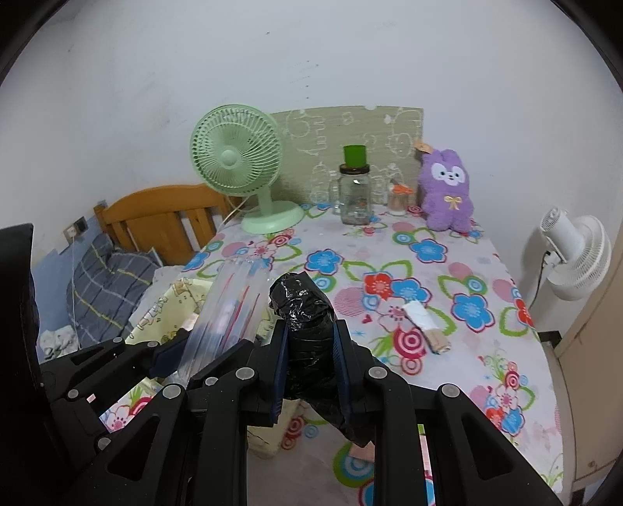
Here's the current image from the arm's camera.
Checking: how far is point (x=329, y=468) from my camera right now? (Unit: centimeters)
18.1 cm
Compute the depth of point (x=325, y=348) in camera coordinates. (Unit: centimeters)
10.9 cm
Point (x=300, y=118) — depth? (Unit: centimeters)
56.6 cm
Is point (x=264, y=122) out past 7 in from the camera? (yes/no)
yes
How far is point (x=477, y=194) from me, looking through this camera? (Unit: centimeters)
56.1 cm
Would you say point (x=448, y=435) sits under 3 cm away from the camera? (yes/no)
no
